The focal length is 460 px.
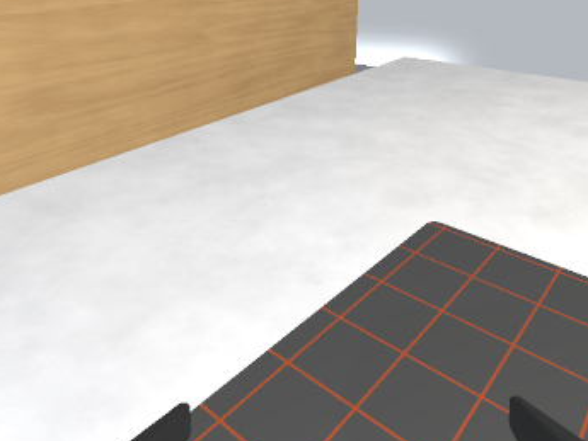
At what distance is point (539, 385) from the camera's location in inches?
8.83

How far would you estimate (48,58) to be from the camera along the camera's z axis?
0.549 meters

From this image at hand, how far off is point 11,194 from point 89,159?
207mm

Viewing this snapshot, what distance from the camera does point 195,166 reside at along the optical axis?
475 mm

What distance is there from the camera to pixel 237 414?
222 millimetres

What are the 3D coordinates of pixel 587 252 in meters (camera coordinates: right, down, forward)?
(0.220, 0.024, 0.322)

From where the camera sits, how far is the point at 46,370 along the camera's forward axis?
253 mm

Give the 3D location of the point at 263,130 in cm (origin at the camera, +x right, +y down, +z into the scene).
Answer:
(-3.6, -11.1, 56.6)

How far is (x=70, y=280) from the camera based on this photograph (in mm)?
318

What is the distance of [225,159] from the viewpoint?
1.605 ft

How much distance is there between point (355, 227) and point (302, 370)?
0.149 m

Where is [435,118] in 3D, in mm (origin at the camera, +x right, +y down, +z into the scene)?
(193, -139, 602)

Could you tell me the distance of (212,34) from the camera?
71.8 centimetres

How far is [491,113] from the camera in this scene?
0.620m
